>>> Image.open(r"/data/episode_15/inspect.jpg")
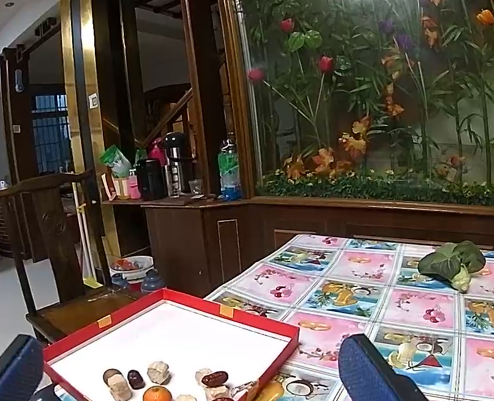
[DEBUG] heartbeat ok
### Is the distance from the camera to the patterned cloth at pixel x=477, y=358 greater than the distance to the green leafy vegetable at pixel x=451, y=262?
no

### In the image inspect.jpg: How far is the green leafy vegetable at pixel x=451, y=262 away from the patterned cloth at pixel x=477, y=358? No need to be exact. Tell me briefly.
About 25 cm, straight-line.

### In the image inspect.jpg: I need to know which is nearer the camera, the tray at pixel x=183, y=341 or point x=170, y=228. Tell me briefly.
The closer one is the tray at pixel x=183, y=341.

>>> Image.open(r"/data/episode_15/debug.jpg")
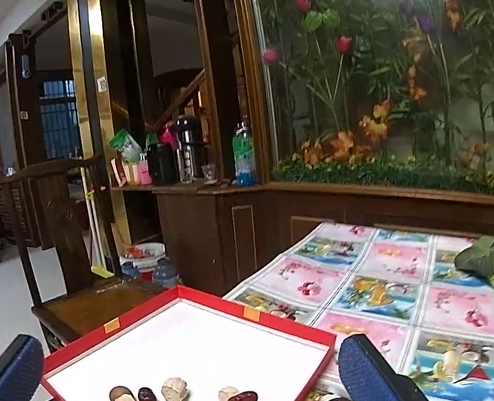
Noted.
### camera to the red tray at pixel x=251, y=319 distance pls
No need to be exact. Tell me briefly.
It's 45 cm away.

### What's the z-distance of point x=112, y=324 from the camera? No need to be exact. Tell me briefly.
It's about 41 cm away.

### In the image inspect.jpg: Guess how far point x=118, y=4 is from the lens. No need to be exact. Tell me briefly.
I'd estimate 221 cm.

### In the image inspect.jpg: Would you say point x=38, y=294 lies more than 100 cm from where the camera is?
yes

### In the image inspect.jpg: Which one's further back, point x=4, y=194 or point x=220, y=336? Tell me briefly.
Point x=4, y=194 lies farther out.

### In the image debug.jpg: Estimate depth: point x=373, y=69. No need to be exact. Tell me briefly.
The depth is 139 cm.

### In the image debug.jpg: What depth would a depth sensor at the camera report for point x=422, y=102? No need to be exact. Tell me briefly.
It's about 132 cm away.

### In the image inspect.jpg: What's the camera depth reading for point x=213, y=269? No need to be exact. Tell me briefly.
About 182 cm.

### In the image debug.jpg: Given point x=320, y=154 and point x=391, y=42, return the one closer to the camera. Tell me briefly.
Going with point x=391, y=42.

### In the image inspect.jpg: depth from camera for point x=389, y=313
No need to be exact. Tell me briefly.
Point x=389, y=313 sits about 53 cm away.

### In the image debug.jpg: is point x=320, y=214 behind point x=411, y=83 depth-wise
yes

